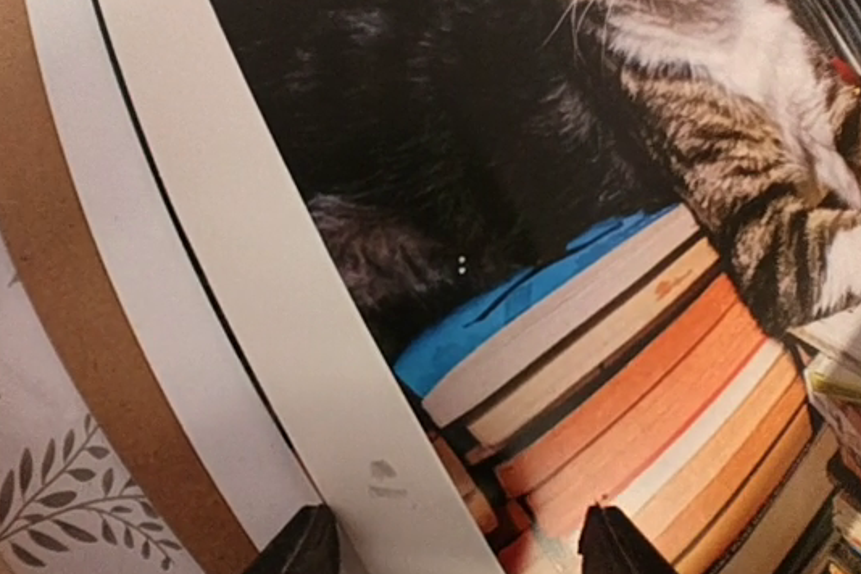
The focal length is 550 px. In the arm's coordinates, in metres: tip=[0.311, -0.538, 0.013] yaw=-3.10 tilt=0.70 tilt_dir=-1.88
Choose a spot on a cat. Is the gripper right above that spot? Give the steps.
Cat: at (474, 94)
Where the gripper would land: (449, 523)
Offset right in the picture ≈ 0.006 m
Offset up in the picture ≈ 0.092 m
Picture right, in the arm's axes = (cos(yaw), sin(yaw)) = (cos(-3.10), sin(-3.10)) = (-0.999, -0.042)
Picture up, in the arm's axes = (-sin(yaw), cos(yaw)) = (0.042, -0.999)
Move = offset right × picture right + offset up × picture up = 0.006 × (-0.999, -0.042) + 0.092 × (0.042, -0.999) = (-0.002, -0.092) m
New position = tip + move = (0.311, -0.538) + (-0.002, -0.092) = (0.309, -0.630) m
Length of the move = √((-0.002)² + (-0.092)²) = 0.092 m
Lined up (within 0.02 m)? 0.092 ≥ 0.02, so no
